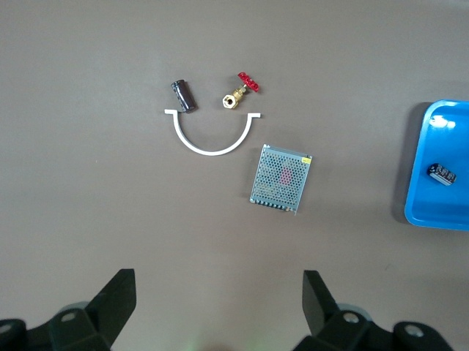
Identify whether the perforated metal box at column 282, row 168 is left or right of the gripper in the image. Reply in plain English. From the hand's current position, the perforated metal box at column 282, row 168 is to the right.
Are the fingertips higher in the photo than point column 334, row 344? Yes.
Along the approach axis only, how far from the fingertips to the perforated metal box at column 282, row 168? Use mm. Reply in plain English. The perforated metal box at column 282, row 168 lies ahead of the gripper tips, along the gripper axis, by 429 millimetres.
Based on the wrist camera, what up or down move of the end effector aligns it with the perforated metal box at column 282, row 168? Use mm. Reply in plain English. According to the wrist camera, the perforated metal box at column 282, row 168 sits relative to the claw's center line at 46 millimetres up.
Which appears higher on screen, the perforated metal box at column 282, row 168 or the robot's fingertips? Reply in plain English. The perforated metal box at column 282, row 168 is higher in the image.
